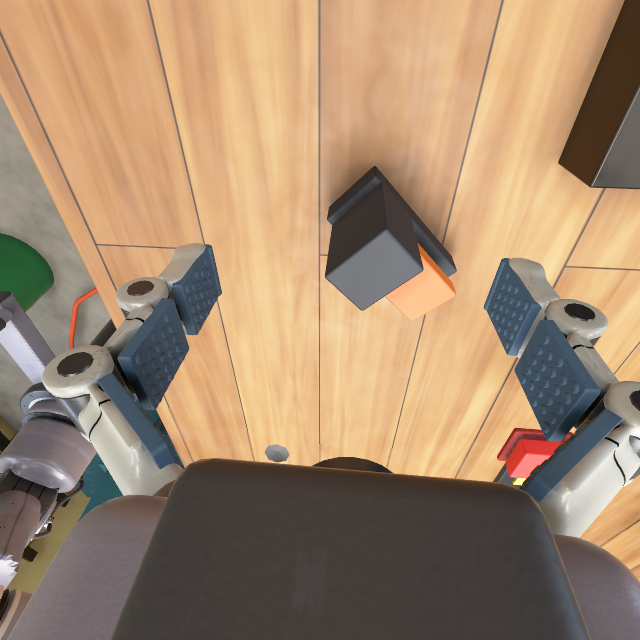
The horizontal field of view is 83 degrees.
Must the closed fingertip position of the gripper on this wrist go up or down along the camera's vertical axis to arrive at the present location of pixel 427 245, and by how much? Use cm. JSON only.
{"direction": "up", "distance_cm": 5.5}

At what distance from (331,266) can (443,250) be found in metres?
0.148

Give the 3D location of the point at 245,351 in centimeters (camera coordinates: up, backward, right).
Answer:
(-4.5, -50.8, -10.6)

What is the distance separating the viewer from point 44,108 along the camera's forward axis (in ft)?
1.065

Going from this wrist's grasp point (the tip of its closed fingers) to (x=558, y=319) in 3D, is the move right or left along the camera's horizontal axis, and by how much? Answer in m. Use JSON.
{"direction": "right", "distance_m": 0.055}

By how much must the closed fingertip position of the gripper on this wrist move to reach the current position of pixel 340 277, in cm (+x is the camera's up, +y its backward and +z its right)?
(1.5, -13.2, 0.3)

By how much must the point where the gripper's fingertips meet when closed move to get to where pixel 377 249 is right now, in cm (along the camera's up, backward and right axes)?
(3.3, -11.4, 2.9)

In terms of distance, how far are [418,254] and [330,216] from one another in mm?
103

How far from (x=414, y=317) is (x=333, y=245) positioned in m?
0.109

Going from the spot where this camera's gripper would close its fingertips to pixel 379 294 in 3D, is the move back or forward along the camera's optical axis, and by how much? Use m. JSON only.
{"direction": "forward", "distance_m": 0.139}

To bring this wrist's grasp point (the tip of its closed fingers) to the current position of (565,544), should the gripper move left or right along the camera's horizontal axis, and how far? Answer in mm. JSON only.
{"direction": "right", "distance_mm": 20}

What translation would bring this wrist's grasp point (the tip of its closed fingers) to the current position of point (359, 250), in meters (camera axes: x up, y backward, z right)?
(0.032, -0.116, 0.016)

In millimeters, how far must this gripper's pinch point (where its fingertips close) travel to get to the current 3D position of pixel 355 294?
142

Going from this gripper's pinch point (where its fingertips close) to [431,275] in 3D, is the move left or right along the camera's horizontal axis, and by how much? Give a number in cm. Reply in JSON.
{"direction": "right", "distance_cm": 8.5}

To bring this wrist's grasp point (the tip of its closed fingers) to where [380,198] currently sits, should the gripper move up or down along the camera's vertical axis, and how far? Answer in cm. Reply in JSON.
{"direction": "up", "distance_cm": 8.0}

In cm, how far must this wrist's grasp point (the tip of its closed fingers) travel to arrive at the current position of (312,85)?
23.6

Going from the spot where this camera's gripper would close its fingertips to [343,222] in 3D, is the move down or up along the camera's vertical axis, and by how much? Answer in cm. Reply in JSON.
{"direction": "up", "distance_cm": 6.9}

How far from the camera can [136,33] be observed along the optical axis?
0.928 ft

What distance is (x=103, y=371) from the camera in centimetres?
8.6

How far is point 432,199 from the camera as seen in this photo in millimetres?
346
